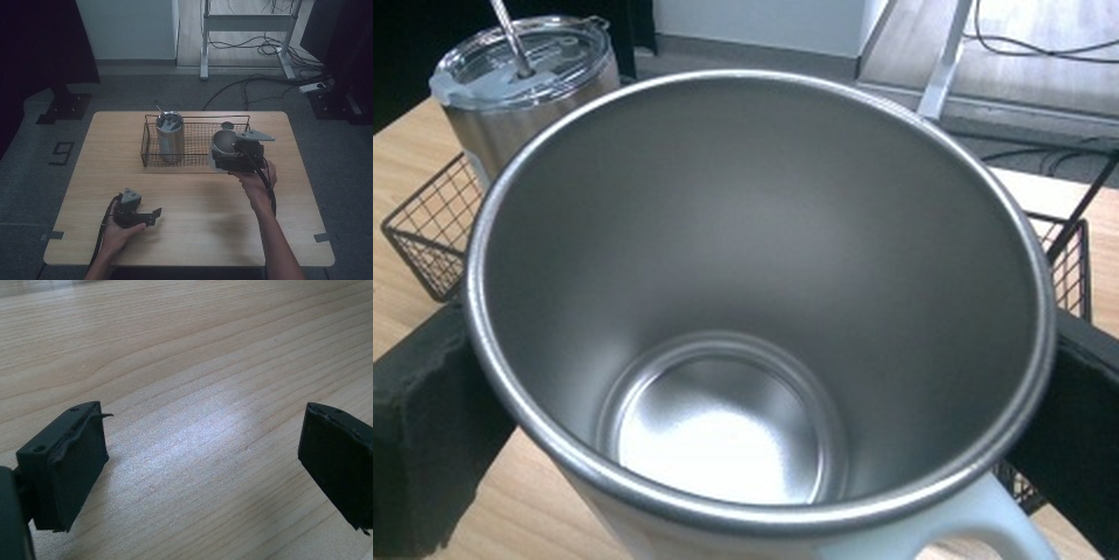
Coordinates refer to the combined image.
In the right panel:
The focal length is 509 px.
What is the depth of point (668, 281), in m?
0.12
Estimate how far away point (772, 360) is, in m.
0.13
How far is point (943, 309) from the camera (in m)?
0.09
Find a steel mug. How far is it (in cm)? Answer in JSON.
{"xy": [753, 325], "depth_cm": 12.7}
